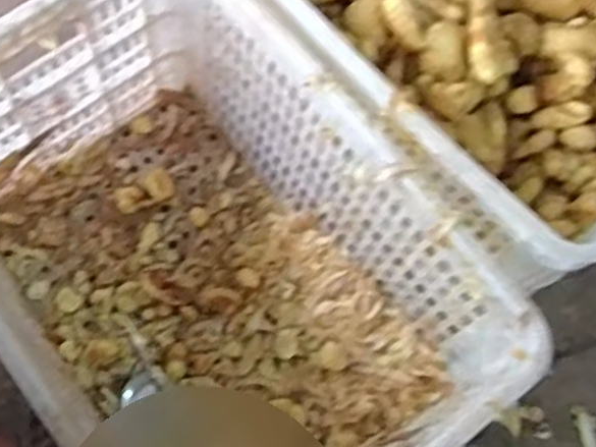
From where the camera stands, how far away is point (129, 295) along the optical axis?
872mm

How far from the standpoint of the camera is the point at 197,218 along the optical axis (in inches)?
36.06

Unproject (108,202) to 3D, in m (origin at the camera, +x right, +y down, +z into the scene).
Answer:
(-0.233, -0.026, 0.915)

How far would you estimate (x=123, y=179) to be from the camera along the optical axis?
93.1 centimetres

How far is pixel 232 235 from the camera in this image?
0.915 m

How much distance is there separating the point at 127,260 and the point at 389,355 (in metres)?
0.318

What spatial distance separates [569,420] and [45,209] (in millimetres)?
648

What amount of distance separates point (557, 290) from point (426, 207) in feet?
1.338

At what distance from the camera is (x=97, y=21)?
754 millimetres

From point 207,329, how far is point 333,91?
1.086ft

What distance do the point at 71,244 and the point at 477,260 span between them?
1.570 ft

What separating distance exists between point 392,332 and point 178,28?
404 mm

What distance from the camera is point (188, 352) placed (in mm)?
860

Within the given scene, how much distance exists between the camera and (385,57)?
80.2 centimetres

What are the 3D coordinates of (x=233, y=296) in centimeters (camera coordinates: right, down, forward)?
(-7.6, 8.5, 87.9)

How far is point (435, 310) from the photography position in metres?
0.761

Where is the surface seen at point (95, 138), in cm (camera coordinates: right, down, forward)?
(-25.5, -10.5, 93.6)

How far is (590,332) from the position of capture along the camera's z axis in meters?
0.951

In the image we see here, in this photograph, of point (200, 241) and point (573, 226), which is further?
point (200, 241)
